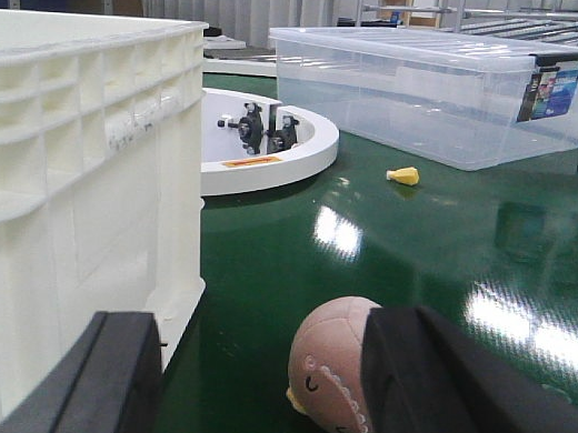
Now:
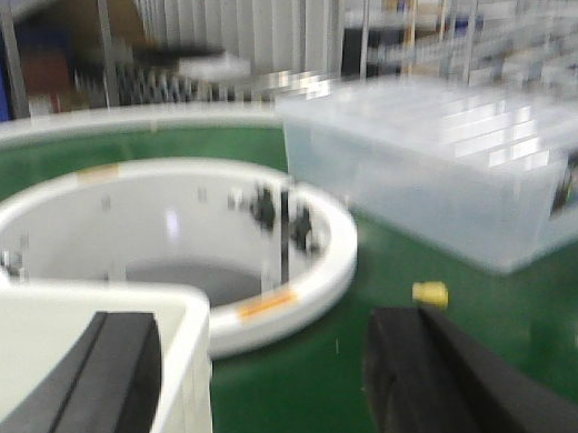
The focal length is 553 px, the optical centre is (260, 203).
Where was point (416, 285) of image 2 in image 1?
[389, 171]
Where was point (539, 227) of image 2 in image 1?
[507, 128]
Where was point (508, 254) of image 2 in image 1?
[476, 154]
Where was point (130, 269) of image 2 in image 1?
hidden
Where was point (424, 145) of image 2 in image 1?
[407, 52]
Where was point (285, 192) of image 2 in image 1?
[274, 105]
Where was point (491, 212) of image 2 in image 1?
[465, 109]
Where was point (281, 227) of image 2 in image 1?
[268, 138]
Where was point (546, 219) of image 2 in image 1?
[514, 120]
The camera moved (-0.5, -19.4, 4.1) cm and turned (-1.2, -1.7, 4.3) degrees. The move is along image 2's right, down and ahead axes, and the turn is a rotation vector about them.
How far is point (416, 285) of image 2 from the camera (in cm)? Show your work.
Same point in image 1: (389, 171)
Lens distortion: small
Corrected for the turn = (389, 171) rotated by (1.2, 1.7, -4.3) degrees = (403, 149)
Parallax in y = 149 - 285 = -136 px
Pixels from centre = 149 - 203 = -54 px
Depth = (focal length * move down - pixels from centre * move ahead) / parallax = (553 * (-19.4) - (-54) * 4.1) / (-136) = (-10728.2 - (-221.4)) / (-136) = -10506.8 / (-136) = 77.3 cm
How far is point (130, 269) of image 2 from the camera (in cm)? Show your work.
Same point in image 1: hidden, so can't triangulate
Depth by eye: about 120.3 cm
